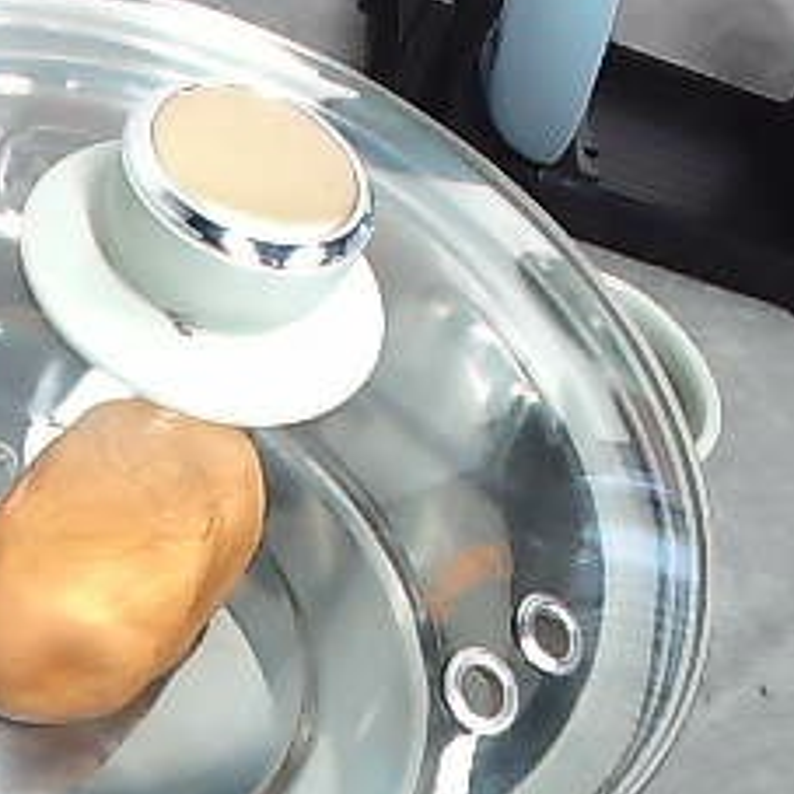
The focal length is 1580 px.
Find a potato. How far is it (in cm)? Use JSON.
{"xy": [96, 568], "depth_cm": 33.4}
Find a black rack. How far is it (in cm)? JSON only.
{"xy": [711, 180], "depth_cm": 67.2}
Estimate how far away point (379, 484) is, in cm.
42.9
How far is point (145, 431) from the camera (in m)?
0.355
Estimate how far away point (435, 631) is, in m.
0.405
